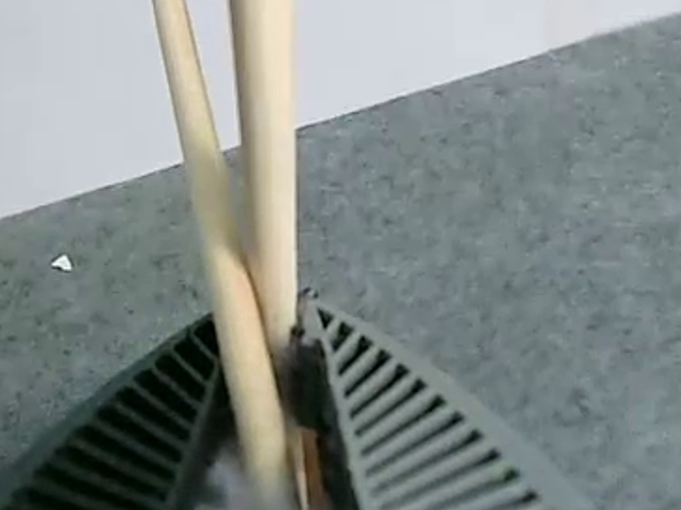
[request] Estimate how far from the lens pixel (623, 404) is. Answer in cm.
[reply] Roughly 43.6 centimetres from the viewpoint.
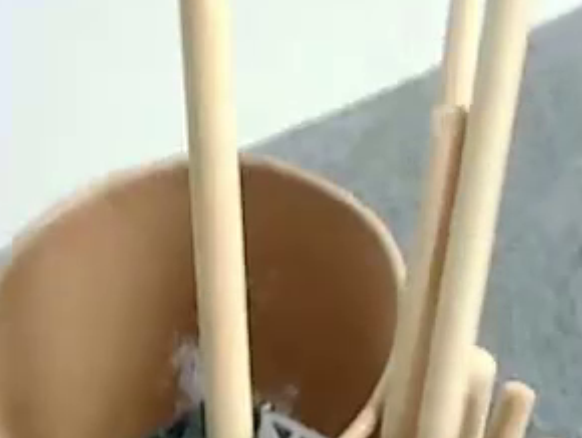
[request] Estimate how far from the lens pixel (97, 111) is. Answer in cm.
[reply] Roughly 42.8 centimetres from the viewpoint.
